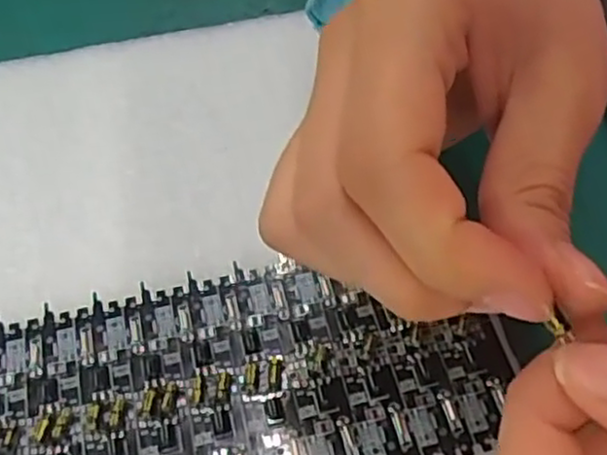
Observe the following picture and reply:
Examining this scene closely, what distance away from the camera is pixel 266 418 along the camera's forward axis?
0.706 feet

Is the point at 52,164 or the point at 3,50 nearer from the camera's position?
the point at 52,164

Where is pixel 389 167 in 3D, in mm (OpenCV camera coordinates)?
(15, -11, 125)

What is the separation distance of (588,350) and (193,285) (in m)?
0.140

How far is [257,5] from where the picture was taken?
32.3 centimetres

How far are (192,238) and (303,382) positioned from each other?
2.55 inches

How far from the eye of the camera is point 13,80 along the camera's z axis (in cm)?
28.6

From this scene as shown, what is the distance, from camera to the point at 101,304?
234mm

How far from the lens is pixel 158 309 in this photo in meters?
0.233

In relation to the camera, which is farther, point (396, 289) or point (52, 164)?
point (52, 164)

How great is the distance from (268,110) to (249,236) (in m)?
0.060

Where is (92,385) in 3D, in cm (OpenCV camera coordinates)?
(-6.5, 4.8, 22.0)

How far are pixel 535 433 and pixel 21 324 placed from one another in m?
0.166

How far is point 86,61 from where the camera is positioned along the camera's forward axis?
291 millimetres

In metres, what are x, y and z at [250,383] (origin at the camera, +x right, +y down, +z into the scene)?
(-0.016, 0.047, 0.220)

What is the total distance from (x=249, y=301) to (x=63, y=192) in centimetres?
8.4

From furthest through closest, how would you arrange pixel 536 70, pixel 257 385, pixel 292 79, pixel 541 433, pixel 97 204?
1. pixel 292 79
2. pixel 97 204
3. pixel 257 385
4. pixel 536 70
5. pixel 541 433

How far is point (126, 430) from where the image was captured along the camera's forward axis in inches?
8.40

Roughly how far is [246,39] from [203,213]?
8.9 cm

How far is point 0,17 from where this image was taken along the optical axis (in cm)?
31.5

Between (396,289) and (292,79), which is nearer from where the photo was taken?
(396,289)

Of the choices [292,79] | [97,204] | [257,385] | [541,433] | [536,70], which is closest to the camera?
[541,433]

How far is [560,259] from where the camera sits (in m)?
0.131
